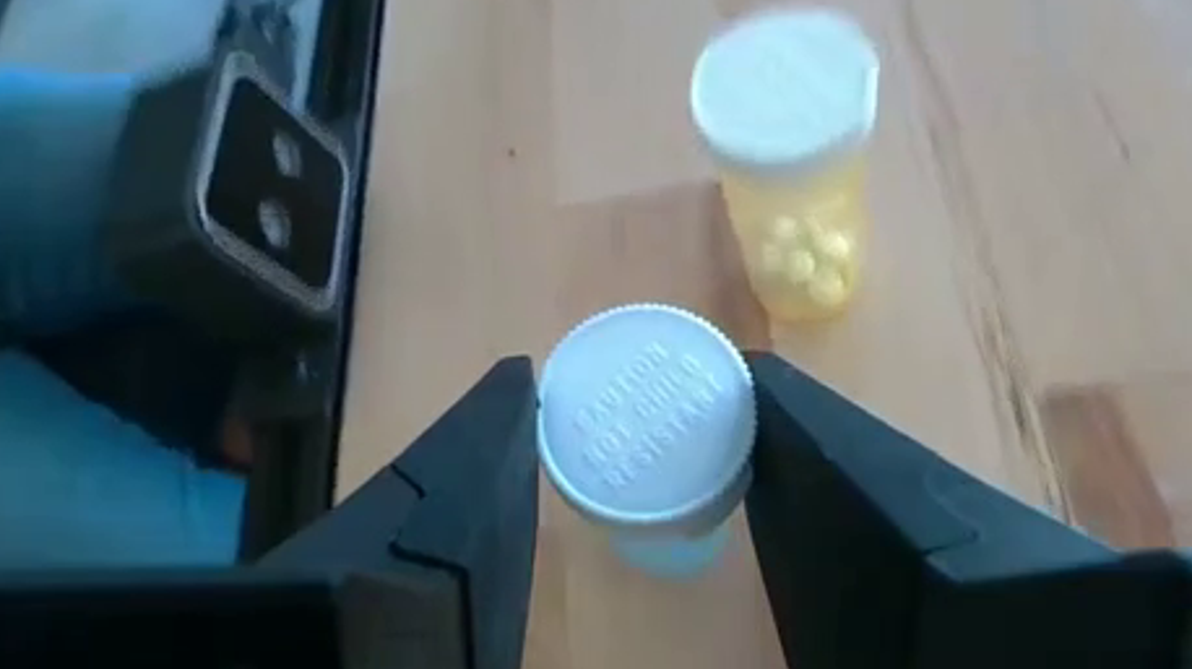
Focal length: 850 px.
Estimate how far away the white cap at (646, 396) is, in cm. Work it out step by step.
True size ~ 2.5 cm
Edges: (646, 305), (646, 527)
Size in pixels = 527 - 305 = 222 px
Depth = focal length * true size / size in pixels = 850 * 2.5 / 222 = 9.6 cm
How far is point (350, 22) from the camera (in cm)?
24.6
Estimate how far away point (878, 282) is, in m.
0.16
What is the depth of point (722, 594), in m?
0.15
